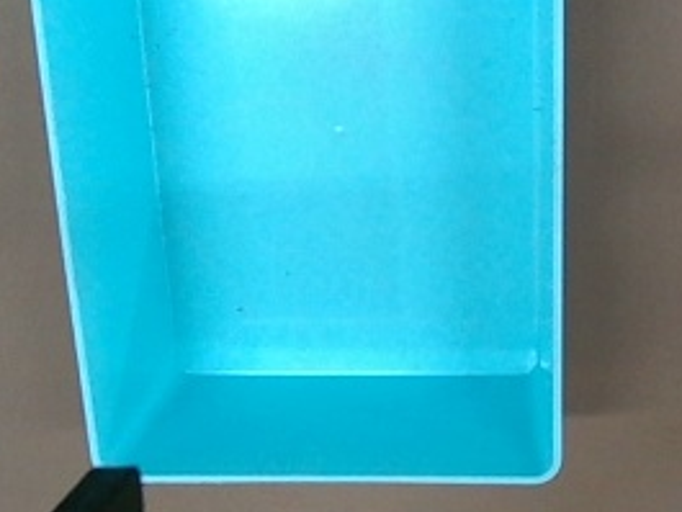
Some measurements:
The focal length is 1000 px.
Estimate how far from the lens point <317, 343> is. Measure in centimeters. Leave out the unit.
62.1
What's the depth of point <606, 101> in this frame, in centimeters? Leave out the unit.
53.9
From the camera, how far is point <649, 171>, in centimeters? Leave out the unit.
54.8
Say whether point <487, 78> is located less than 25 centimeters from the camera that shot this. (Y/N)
N
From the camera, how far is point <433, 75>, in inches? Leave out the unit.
21.7
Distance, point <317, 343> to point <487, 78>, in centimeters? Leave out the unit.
19.2
